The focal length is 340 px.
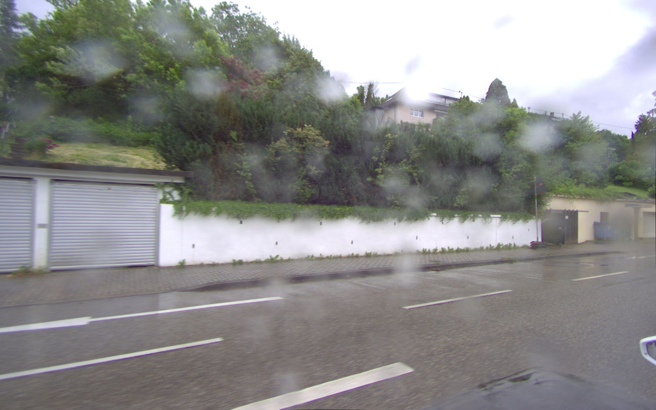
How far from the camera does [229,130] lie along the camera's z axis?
33.6 ft

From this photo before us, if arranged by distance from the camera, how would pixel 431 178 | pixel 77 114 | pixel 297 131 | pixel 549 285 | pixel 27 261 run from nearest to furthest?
pixel 549 285, pixel 27 261, pixel 297 131, pixel 431 178, pixel 77 114

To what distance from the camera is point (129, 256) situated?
8996 mm

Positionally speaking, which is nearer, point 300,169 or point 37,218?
point 37,218

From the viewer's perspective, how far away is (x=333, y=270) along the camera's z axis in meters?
11.8

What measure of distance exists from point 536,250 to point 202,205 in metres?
14.1

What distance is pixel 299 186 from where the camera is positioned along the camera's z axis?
454 inches

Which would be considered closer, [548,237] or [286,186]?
[286,186]

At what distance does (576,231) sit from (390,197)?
63.0ft

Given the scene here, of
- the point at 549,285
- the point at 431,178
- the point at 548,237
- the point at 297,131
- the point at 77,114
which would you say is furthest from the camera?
the point at 77,114

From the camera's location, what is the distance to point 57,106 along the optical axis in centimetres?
2184

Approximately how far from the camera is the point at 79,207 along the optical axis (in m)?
8.45

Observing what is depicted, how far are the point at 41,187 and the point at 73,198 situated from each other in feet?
2.17

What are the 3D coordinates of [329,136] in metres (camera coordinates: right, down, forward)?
(-0.03, -2.43, 12.01)

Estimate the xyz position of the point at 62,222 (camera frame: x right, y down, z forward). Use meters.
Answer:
(-6.64, 0.36, 8.31)

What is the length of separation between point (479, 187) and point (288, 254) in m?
10.1

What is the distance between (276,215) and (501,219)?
38.6 feet

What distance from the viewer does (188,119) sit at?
9665 millimetres

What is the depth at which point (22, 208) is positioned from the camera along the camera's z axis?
7.90m

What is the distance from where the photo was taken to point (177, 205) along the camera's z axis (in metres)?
9.42

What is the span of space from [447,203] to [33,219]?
14217 millimetres

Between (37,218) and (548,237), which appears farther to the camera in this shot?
(548,237)

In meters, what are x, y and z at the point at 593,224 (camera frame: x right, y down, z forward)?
(19.31, 1.19, 24.70)
